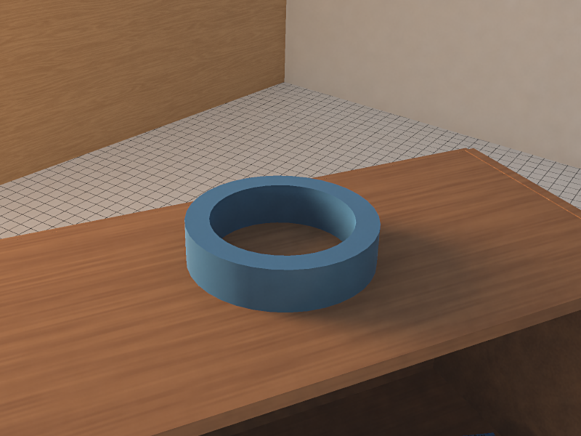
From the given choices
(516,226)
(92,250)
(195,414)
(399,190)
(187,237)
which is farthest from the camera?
(399,190)

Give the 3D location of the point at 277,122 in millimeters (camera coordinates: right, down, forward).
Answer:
(-64, -480, 3846)

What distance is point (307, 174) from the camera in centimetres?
331.7

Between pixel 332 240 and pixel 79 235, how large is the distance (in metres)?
0.14

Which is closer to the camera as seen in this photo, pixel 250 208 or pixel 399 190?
pixel 250 208

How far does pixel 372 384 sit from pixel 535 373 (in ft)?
0.45

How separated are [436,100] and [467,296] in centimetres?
353.5

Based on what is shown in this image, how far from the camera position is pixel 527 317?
0.37m

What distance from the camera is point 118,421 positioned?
0.30m

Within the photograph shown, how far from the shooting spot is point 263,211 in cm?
43.7

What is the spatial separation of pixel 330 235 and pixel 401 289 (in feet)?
0.20

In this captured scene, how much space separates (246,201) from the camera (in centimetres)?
42.9

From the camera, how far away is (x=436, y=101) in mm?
3803

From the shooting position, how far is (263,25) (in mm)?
4102

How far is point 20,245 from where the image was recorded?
16.18 inches

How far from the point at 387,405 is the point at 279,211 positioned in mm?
231

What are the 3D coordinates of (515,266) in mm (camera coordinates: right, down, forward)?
(119, 26, 407)

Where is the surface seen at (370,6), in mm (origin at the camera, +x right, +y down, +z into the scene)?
(401, -1063, 3855)

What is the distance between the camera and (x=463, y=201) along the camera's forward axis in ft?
1.55

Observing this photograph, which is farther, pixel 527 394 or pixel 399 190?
pixel 527 394

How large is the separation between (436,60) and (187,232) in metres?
3.51

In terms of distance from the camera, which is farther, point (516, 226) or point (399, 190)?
point (399, 190)

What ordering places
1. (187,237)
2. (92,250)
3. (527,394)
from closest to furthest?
(187,237) < (92,250) < (527,394)
